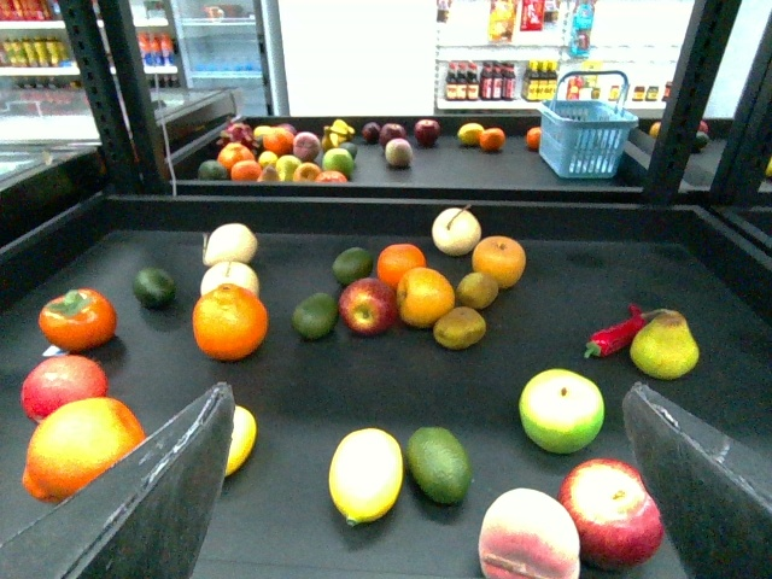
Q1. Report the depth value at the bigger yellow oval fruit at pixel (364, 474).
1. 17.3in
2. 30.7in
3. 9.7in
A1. 1.

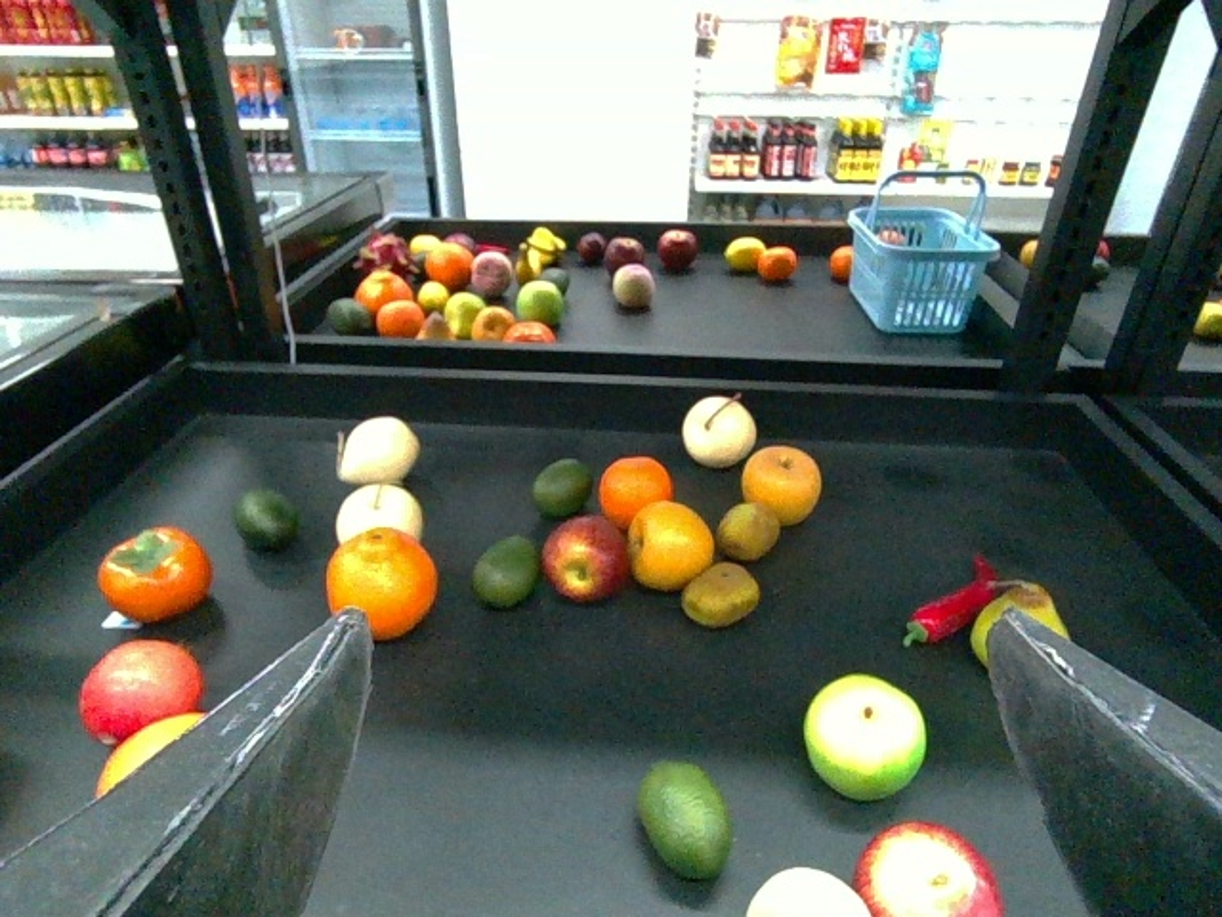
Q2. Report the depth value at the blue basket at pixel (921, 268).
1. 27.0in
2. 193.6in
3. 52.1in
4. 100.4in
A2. 3.

